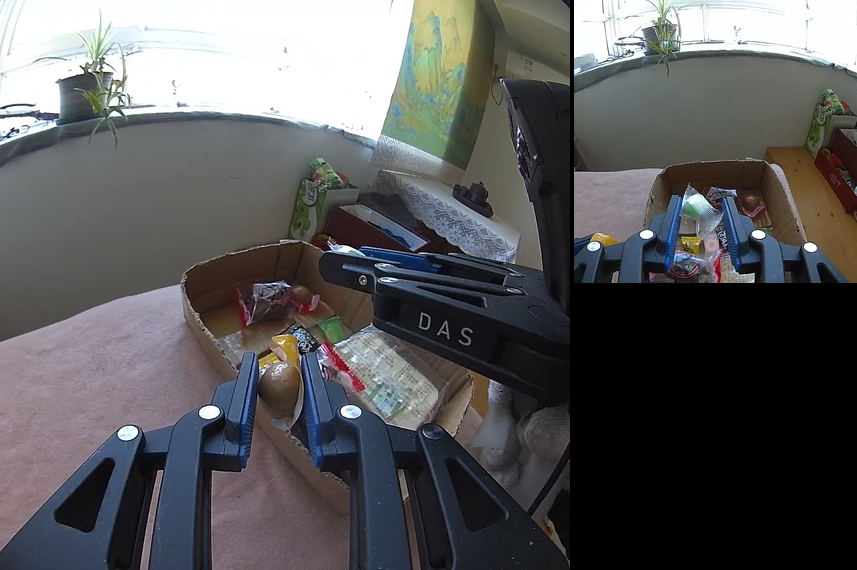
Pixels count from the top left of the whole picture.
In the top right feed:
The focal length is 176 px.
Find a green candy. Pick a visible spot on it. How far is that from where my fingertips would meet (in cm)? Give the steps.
Where the fingertips would meet: at (701, 205), depth ~ 12.9 cm
Green candy: at (697, 208), depth ~ 11.2 cm
Forward = object depth - fingertip depth = 11.2 - 12.9 = -1.7 cm
Right of the fingertips ~ -0.2 cm
Down from the fingertips ~ -0.3 cm
Distance = sqrt(forward**2 + right**2 + down**2) = sqrt((-1.7)**2 + (-0.2)**2 + (-0.3)**2) = 1.7 cm
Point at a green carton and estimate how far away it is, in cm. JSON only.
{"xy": [820, 128], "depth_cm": 63.7}
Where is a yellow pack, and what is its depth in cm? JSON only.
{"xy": [601, 238], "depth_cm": 10.8}
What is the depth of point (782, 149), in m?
0.786
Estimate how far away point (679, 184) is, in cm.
28.5
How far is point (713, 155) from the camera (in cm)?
82.4
